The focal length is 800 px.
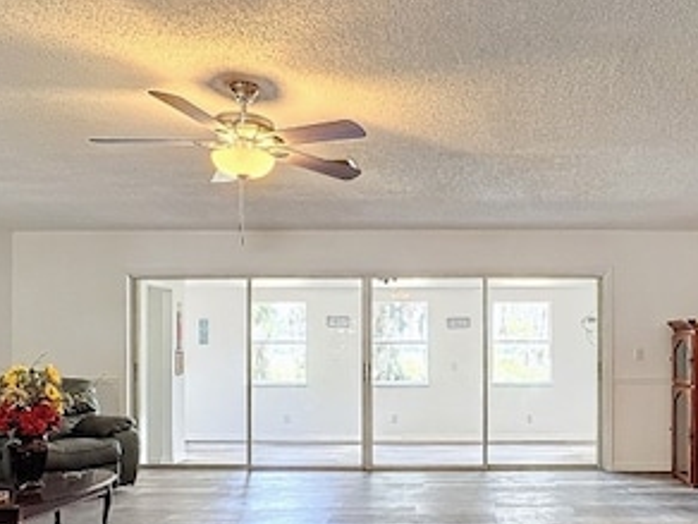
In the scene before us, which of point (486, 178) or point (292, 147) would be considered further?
point (486, 178)

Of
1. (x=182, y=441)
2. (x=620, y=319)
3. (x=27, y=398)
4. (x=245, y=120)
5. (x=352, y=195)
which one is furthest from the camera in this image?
(x=182, y=441)

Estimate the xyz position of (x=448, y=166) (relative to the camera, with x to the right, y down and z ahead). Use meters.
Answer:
(0.64, -0.59, 5.12)

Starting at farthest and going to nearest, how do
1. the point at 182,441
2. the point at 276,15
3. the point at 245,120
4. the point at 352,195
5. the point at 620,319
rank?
1. the point at 182,441
2. the point at 620,319
3. the point at 352,195
4. the point at 245,120
5. the point at 276,15

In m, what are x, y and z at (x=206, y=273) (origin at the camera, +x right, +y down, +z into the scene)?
(-1.34, 0.15, 8.11)

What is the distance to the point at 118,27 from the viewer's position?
316cm

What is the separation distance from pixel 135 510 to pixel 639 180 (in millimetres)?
4347

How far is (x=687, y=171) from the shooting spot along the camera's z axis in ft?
16.4

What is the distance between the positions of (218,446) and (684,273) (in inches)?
245

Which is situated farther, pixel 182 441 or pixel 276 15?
pixel 182 441

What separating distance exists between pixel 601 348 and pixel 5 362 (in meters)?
5.80

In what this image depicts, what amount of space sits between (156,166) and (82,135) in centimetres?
73

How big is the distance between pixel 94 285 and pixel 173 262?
826 millimetres

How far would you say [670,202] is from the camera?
603 centimetres

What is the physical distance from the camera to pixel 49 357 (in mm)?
8325

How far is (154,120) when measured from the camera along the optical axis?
4359 millimetres

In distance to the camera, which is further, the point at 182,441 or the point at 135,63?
the point at 182,441

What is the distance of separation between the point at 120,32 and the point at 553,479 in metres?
5.33

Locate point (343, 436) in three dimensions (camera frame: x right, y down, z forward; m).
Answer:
(-0.06, 2.36, 10.66)

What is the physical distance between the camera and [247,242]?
7.99m

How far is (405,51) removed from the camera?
3.27 meters

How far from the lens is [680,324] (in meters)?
6.83

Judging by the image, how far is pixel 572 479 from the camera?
6.83 meters
